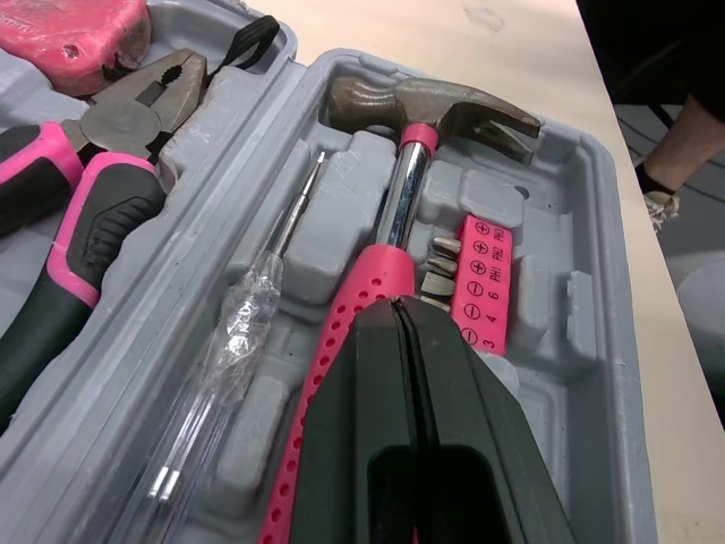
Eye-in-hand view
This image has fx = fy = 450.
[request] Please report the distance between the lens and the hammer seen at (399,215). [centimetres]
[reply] 13.4
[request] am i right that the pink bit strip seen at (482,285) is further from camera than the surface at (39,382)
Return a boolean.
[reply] true
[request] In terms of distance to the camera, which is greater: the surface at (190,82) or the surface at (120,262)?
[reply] surface at (190,82)
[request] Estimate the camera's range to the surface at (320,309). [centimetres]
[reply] 12.2
